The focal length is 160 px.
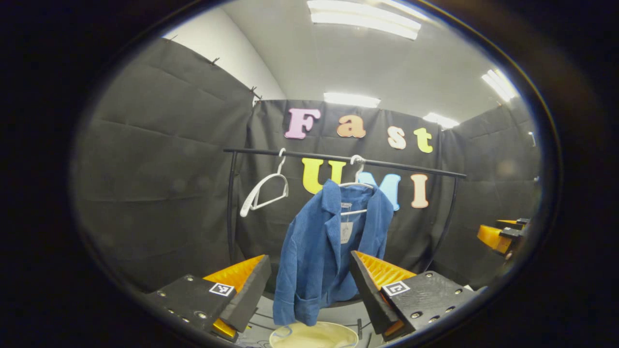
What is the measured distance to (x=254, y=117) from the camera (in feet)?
4.244

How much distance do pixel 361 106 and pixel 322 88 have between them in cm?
213.2

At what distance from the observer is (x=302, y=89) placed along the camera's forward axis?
9.503 ft

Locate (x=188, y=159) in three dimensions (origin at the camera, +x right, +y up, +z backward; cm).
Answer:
(-72.4, 11.3, -71.1)

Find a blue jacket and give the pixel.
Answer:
(329, 251)

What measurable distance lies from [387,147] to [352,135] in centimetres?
31.3

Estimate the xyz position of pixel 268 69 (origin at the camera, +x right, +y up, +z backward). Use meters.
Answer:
(-0.734, 2.202, -2.090)

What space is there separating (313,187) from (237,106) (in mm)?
1054

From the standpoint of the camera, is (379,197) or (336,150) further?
(336,150)

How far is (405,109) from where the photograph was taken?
2.658 meters

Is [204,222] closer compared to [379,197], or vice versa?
[379,197]

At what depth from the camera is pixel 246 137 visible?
1.278 meters

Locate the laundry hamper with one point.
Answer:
(314, 334)

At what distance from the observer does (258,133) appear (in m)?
1.271

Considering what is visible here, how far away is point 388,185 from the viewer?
100.6 cm

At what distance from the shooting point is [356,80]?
234.0 cm

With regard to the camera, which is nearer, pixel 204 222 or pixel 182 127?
pixel 182 127

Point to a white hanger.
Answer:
(360,173)

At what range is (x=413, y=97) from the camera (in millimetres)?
2224

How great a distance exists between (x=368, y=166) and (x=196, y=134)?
1244 millimetres
